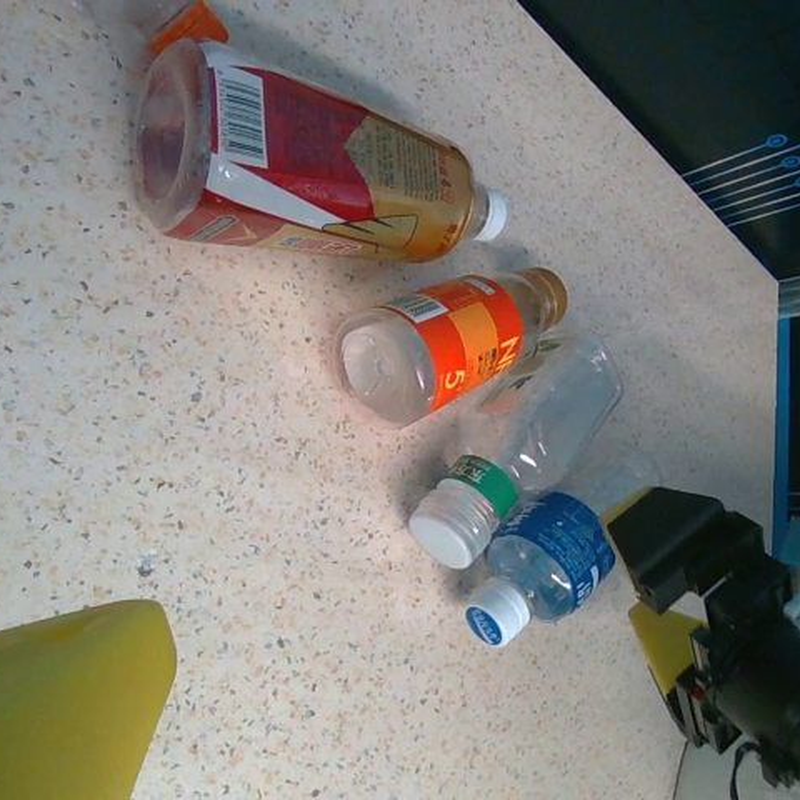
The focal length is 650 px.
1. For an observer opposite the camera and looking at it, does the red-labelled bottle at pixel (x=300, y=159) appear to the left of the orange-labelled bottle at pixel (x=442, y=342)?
No
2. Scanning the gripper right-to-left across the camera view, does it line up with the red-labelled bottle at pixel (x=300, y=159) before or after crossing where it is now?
After
